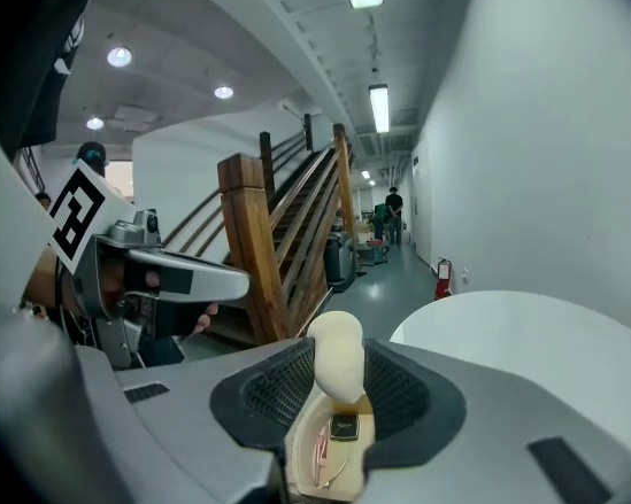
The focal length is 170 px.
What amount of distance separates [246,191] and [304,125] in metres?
4.757

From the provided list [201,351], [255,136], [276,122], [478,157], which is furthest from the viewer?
[276,122]

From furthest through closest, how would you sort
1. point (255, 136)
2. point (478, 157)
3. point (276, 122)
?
point (276, 122), point (255, 136), point (478, 157)

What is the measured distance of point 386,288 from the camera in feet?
7.160

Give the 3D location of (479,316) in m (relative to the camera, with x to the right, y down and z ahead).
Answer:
(0.356, 0.143, 0.269)

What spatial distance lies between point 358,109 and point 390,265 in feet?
9.157

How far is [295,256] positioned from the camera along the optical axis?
1312 millimetres

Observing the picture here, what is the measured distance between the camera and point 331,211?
2.285 metres

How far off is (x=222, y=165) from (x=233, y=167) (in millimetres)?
77

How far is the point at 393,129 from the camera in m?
2.589

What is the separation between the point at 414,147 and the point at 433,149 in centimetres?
140.9

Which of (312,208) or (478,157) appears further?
(312,208)

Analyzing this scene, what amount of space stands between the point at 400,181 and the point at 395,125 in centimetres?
184.5

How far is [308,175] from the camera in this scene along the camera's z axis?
1.453m

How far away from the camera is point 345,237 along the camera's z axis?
2275 mm

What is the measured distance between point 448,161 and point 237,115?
316.1 cm

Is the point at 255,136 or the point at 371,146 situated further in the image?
the point at 371,146

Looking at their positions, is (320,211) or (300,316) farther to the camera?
(320,211)

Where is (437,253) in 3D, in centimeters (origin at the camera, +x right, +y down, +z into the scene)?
(164.7, 1.0, 202.4)

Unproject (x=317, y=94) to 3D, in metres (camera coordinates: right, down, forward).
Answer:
(-0.034, -1.936, 1.735)

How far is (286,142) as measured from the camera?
3712mm

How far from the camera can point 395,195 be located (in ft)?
13.611

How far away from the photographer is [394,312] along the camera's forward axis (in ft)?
5.319
